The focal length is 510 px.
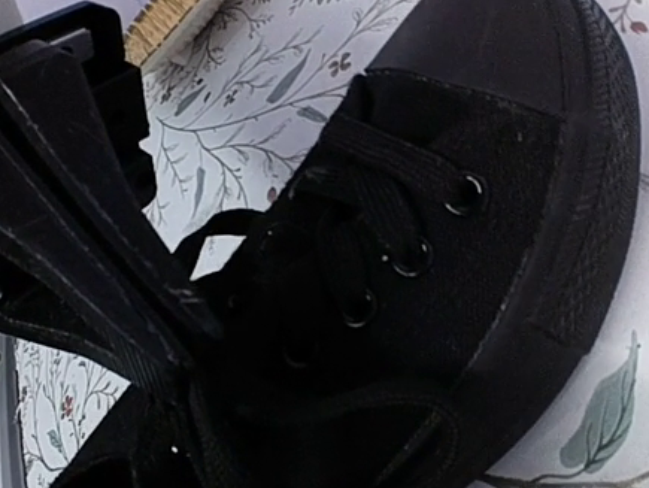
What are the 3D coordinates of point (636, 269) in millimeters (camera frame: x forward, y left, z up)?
(104, -73, -5)

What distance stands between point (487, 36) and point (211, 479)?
0.348 ft

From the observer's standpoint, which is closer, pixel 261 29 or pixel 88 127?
pixel 88 127

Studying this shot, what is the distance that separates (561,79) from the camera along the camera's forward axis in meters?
0.09

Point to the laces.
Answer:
(391, 235)

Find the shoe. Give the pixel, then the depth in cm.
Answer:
[467, 212], 9.5 cm

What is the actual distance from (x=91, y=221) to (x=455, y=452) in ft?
0.27

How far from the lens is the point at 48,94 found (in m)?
0.10

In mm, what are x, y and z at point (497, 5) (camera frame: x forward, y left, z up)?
(105, -41, 55)

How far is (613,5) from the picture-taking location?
0.14m

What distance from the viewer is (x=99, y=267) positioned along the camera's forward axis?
0.272ft

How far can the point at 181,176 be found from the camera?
0.924 ft

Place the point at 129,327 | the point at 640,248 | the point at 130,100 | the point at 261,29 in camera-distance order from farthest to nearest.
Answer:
the point at 261,29 > the point at 130,100 > the point at 640,248 > the point at 129,327

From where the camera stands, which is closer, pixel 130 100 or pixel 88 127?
pixel 88 127

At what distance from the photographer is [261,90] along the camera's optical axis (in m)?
0.26

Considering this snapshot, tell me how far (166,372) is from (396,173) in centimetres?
5.9

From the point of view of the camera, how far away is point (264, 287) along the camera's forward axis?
4.36 inches

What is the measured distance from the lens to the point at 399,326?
0.10 metres

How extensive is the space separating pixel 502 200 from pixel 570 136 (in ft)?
0.06
